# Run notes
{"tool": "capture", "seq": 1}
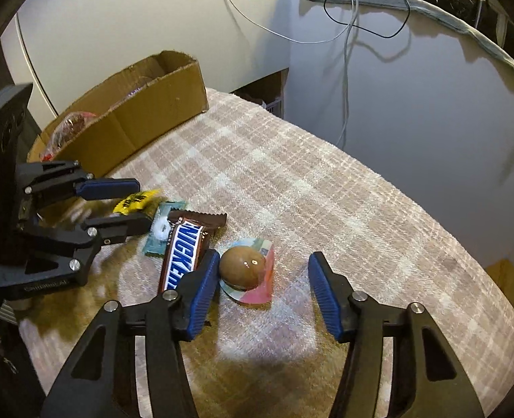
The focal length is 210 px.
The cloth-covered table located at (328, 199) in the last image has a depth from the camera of 14.6 cm.
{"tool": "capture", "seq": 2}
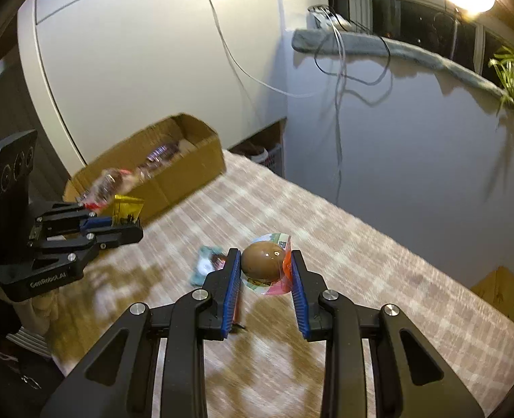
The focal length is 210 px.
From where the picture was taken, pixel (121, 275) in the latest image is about 20.4 cm away.
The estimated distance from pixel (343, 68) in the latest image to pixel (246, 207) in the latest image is 48.3 cm.
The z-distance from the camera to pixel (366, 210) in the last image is 67.3 cm.
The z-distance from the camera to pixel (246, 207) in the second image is 25.4 cm.
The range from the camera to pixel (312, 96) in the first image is 58.1 cm.
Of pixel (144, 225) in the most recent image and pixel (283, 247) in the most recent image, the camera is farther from pixel (144, 225) in the most recent image.
